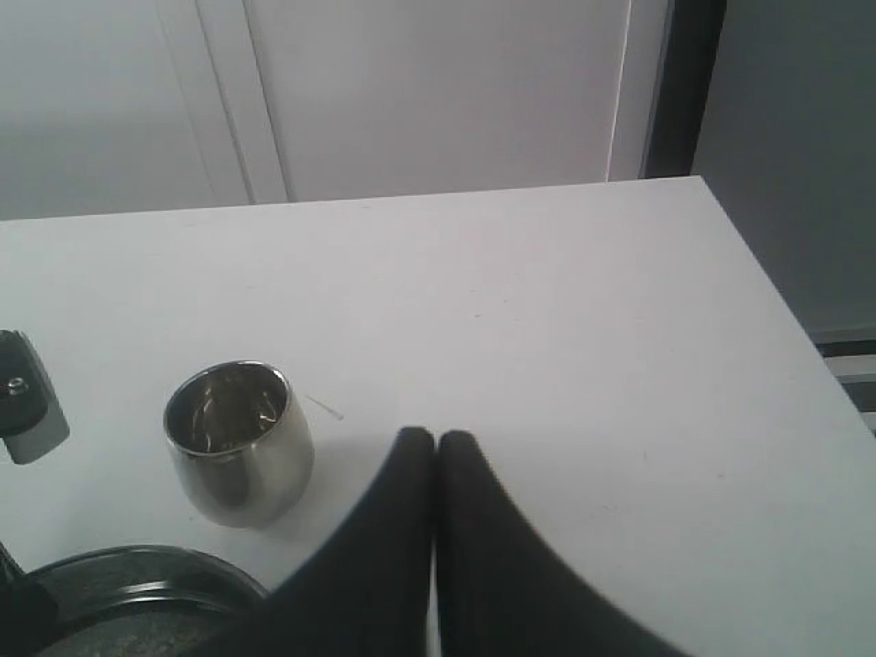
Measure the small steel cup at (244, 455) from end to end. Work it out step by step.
Actual size ≈ 9.3 cm
Opposite edges: (210, 368), (270, 518)
Size in the image = √((270 − 210)² + (518 − 368)²) = 162 px
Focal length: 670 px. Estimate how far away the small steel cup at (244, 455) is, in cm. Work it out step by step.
Distance from the camera = focal length × actual size ÷ size in the image = 670 × 9.3 ÷ 162 = 38.5 cm
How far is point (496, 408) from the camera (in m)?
0.466
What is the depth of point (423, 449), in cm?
10.7
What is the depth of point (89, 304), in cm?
58.5
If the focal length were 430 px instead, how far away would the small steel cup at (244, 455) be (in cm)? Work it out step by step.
Distance from the camera = focal length × actual size ÷ size in the image = 430 × 9.3 ÷ 162 = 24.7 cm
